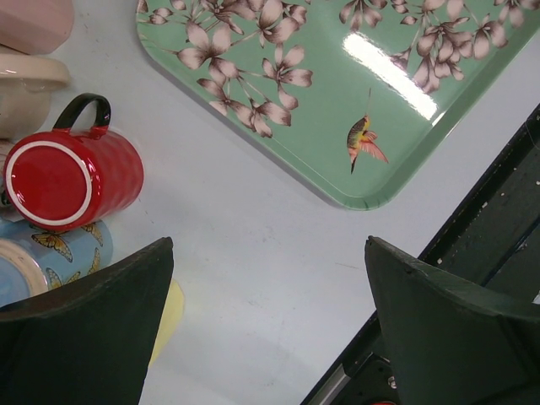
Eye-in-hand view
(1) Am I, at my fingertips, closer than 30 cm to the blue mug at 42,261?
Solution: yep
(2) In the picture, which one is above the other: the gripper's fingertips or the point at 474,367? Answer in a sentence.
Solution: In the picture, the gripper's fingertips are above the point at 474,367.
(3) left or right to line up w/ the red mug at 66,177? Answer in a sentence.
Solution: Relative to the gripper, the red mug at 66,177 is on the left.
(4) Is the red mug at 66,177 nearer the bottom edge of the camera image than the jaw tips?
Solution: Nope.
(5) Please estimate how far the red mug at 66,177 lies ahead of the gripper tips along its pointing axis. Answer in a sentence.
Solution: Along where the gripper points, the separation between its tips and the red mug at 66,177 is 0.103 m.
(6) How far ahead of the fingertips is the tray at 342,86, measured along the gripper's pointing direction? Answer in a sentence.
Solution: Looking down the gripper's axis, the fingertips are behind the tray at 342,86 by 0.214 m.
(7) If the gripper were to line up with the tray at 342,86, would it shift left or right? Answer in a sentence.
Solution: The lateral correction needed for the tray at 342,86 is to the right.
